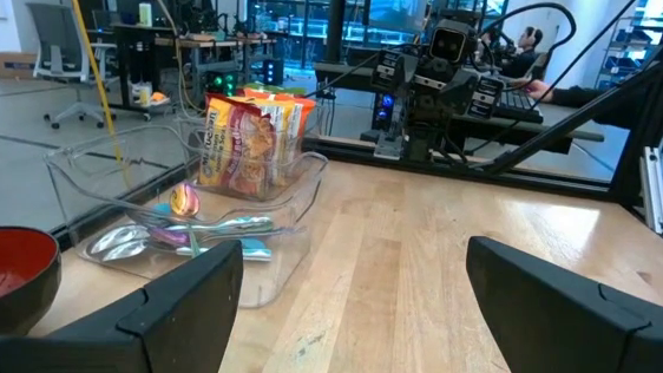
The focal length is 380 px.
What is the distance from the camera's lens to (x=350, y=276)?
404 mm

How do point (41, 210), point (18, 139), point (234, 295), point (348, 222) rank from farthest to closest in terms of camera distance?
point (18, 139) > point (41, 210) > point (348, 222) > point (234, 295)

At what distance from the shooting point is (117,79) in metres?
3.979

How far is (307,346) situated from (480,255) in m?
0.243

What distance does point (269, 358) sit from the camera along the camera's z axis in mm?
293

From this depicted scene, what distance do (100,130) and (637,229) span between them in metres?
4.034

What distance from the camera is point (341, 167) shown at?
729 mm

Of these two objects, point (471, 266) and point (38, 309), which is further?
point (38, 309)

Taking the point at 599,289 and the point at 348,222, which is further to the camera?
the point at 348,222

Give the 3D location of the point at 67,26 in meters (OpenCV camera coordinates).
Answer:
(-2.434, -1.476, 3.390)

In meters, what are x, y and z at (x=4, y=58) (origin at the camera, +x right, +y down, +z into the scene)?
(-4.344, -1.699, 4.840)

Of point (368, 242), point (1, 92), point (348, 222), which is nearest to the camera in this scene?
point (368, 242)

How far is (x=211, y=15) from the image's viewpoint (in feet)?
15.549

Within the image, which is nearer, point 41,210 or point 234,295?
point 234,295

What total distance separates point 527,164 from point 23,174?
3065 mm

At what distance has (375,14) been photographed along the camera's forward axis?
105.2 centimetres

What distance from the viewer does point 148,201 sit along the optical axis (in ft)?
1.700

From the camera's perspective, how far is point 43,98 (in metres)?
4.387

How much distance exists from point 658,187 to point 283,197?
59.0cm

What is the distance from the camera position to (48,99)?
434.3 cm

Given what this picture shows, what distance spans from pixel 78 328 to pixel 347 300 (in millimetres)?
324

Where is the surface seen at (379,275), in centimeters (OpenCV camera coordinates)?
(5.0, 9.5, 41.0)

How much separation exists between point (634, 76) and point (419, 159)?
0.361m
